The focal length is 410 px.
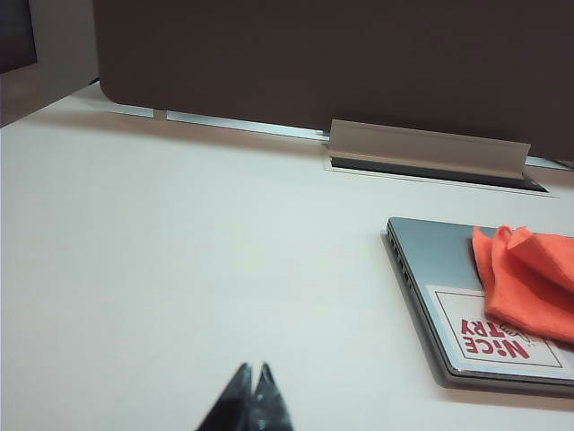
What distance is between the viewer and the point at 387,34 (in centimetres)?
67.9

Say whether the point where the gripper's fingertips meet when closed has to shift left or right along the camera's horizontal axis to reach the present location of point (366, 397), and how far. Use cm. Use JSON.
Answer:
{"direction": "right", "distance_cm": 5.9}

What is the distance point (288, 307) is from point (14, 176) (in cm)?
38.8

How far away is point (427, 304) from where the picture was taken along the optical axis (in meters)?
0.349

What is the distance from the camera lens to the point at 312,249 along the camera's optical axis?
44.1 cm

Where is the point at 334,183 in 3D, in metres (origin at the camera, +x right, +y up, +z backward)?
(0.059, 0.049, -0.610)

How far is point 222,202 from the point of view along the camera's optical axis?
0.510m

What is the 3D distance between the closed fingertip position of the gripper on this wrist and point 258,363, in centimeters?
21.4

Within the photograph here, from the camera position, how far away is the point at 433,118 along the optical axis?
0.751 metres

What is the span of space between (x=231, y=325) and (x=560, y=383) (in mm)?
249

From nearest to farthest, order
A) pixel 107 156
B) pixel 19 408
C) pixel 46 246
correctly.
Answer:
pixel 19 408 → pixel 46 246 → pixel 107 156

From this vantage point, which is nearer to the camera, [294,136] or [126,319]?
[126,319]

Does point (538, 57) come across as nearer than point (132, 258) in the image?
No

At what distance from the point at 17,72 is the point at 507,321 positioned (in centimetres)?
444.0

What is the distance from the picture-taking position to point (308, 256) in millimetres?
427

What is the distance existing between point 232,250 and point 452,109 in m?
0.527

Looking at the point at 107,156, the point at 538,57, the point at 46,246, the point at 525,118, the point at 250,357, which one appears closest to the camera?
the point at 250,357

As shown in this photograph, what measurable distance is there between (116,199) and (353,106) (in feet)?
1.472

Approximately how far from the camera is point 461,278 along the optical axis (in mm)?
391

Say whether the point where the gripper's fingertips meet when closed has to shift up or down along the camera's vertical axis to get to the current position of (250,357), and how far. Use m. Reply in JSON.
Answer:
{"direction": "down", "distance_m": 0.066}

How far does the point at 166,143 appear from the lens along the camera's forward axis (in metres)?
0.663

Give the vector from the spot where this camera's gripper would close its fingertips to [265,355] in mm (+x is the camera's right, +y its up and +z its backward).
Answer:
(-12, -65, -209)

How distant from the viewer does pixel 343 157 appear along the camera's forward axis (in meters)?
0.724

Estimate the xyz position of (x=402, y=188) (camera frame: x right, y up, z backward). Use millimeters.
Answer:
(167, 44, -631)

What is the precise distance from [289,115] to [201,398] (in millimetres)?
577

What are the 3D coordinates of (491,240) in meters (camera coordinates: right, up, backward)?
(0.219, -0.026, -0.454)

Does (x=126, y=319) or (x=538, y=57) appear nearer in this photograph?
(x=126, y=319)
